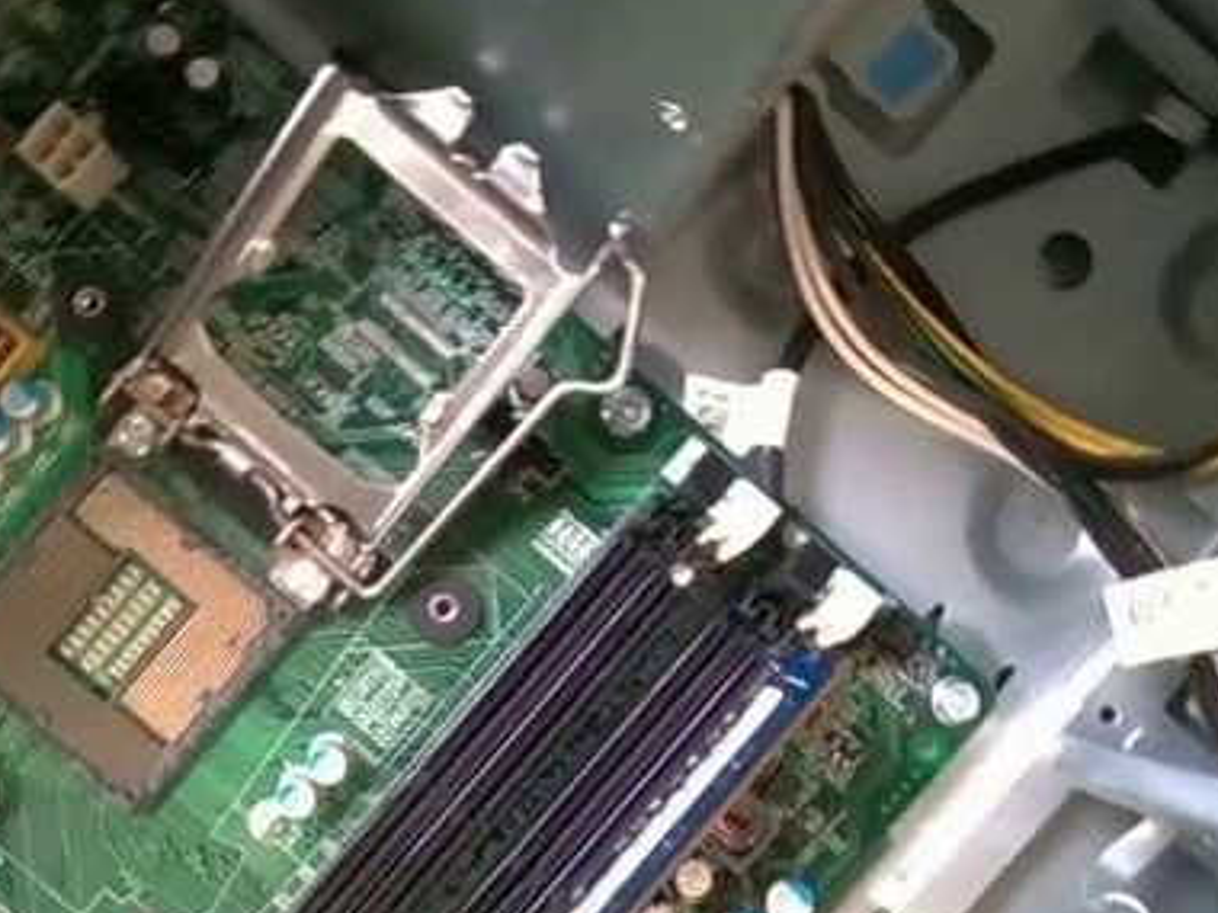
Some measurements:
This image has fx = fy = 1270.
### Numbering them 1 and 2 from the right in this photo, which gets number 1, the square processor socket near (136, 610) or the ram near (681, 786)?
The ram.

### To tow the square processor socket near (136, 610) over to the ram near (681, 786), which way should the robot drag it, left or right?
Right.

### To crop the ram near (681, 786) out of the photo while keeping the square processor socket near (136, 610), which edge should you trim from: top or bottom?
Bottom.

